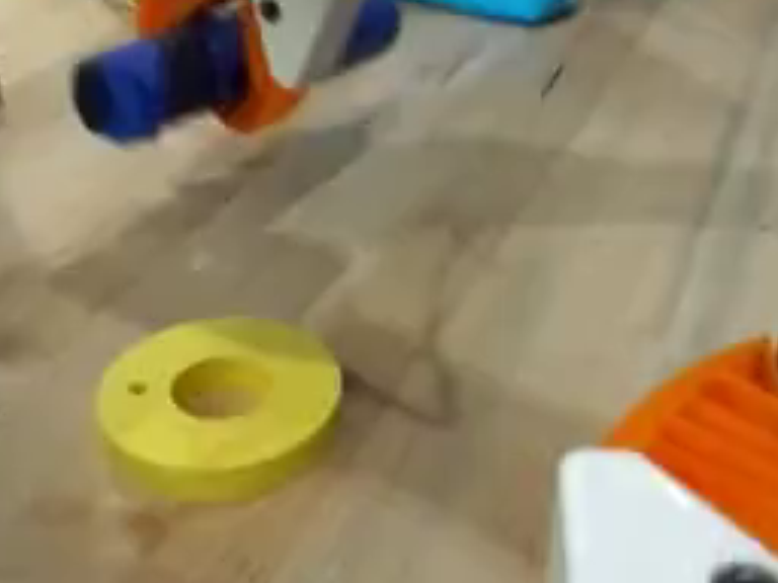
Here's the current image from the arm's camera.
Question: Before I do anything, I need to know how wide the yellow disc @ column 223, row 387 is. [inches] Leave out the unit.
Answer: 3

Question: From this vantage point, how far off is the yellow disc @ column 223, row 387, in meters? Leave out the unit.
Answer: 0.43

